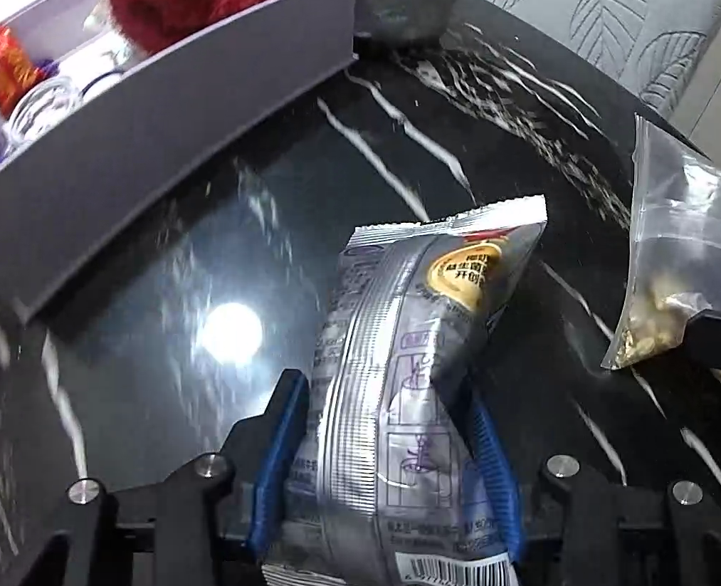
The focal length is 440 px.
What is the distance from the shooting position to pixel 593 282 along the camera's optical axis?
0.506 feet

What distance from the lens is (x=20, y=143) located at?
173 mm

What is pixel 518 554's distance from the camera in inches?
2.46

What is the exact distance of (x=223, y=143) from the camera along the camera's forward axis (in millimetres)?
185

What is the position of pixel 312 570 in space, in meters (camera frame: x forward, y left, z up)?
(0.080, 0.011, -0.060)

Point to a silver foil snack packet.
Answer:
(398,400)

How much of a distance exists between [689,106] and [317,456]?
1.623 metres

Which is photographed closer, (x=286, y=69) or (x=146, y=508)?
(x=146, y=508)

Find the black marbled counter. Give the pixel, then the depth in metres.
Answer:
(213,243), 0.159 metres

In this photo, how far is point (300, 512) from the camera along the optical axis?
0.266ft

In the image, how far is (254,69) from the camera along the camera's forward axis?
0.173 m

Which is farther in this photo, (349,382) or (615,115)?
(615,115)

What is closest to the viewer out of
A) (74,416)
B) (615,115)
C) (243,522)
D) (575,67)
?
(243,522)

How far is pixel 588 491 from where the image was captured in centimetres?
6.6

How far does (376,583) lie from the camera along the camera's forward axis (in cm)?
7.5

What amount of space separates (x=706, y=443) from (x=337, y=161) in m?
0.192

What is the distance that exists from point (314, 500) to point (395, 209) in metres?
0.119

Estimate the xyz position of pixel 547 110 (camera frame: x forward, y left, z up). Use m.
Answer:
(0.215, -0.105, 0.102)

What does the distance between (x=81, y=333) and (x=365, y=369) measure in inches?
4.52
